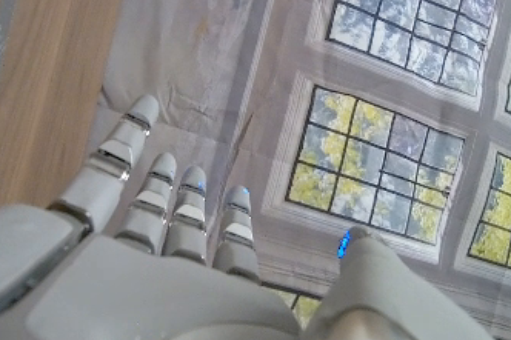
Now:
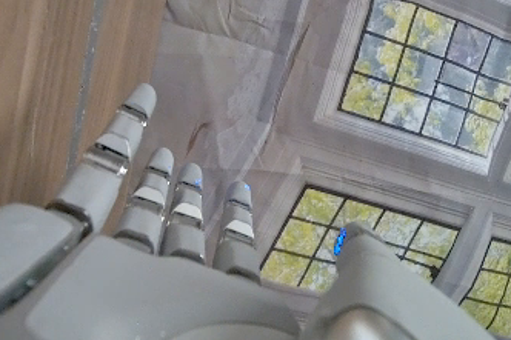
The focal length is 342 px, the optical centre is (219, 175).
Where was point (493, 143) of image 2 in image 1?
[440, 231]
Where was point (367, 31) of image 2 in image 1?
[310, 122]
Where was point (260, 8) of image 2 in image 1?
[202, 97]
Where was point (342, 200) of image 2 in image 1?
[295, 297]
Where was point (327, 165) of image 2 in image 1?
[276, 259]
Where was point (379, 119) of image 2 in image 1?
[328, 209]
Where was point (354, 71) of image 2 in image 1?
[300, 161]
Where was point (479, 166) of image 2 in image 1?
[429, 255]
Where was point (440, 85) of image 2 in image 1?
[385, 174]
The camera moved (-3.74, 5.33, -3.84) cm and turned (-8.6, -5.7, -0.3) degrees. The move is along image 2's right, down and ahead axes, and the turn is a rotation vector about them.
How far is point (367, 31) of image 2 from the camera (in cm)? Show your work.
Match in image 1: (310, 122)
Lens distortion: small, but non-square pixels can throw off triangulation
Depth by eye ~ 51.1 cm
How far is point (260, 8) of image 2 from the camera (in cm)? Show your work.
Match in image 1: (202, 97)
Lens distortion: small, but non-square pixels can throw off triangulation
Depth by eye ~ 50.8 cm
